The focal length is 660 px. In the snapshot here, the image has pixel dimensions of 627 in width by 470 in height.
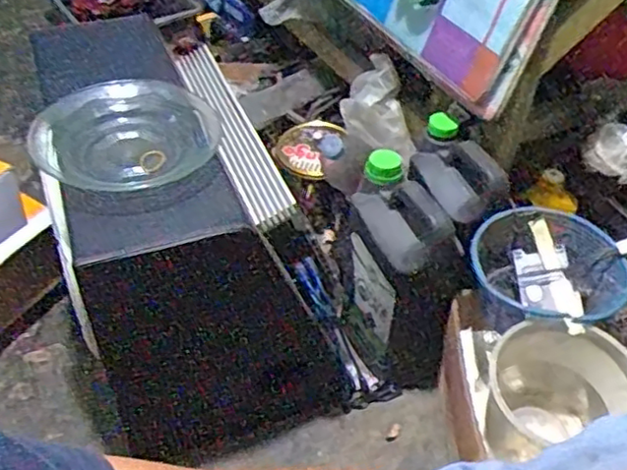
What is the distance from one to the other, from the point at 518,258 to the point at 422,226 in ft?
0.461

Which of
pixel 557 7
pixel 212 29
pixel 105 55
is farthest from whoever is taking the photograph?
pixel 212 29

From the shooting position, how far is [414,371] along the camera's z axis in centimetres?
101.1

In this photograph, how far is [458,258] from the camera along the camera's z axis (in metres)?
0.916

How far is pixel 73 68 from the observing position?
158.0 cm

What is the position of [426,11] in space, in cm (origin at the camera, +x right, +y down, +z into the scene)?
(17.2, -33.9, 100.1)

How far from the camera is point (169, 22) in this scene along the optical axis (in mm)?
1714

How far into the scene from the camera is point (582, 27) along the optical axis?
2.953 feet

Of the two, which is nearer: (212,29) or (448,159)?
(448,159)

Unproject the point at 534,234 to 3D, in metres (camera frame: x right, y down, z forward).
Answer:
(0.304, -0.001, 0.907)

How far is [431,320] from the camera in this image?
38.56 inches

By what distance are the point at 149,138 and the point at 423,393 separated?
55.4cm

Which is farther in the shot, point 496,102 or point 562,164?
point 562,164

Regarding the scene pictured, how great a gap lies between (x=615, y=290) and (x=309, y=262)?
402 millimetres

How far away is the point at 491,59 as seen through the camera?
2.980 ft

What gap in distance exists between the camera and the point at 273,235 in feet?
2.750

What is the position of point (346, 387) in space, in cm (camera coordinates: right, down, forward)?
(5.2, 23.9, 103.3)

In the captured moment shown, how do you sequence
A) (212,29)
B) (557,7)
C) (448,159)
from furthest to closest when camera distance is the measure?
(212,29) > (448,159) > (557,7)

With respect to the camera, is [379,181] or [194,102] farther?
[379,181]

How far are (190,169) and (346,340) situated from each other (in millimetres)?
408

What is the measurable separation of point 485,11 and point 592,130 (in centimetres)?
38.7

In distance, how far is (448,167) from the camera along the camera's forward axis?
103.2 centimetres

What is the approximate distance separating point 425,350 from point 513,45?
1.488 ft
